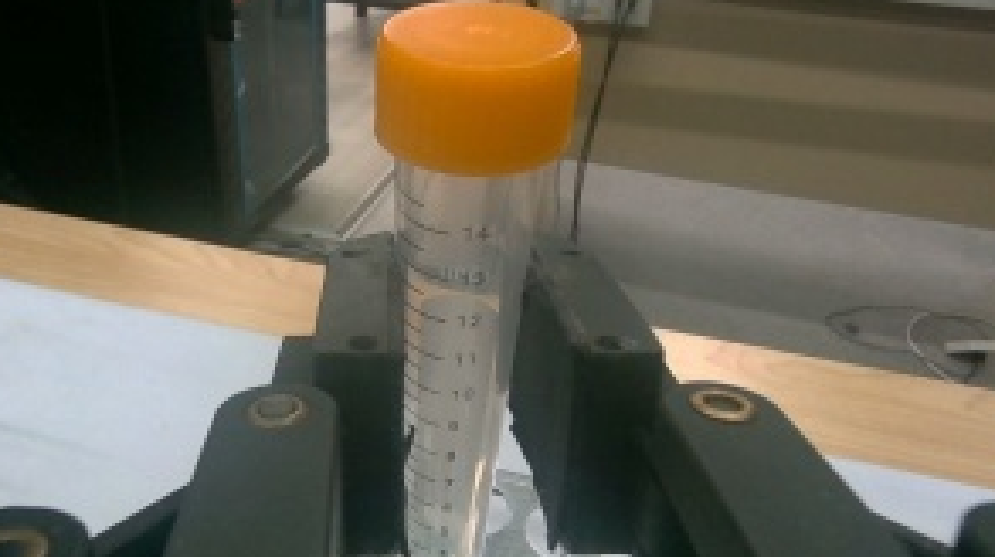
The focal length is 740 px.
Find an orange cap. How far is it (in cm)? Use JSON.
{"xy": [477, 69], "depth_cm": 6.2}
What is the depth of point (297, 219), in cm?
192.9
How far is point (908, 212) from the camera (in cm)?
127.9
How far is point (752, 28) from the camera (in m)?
1.222
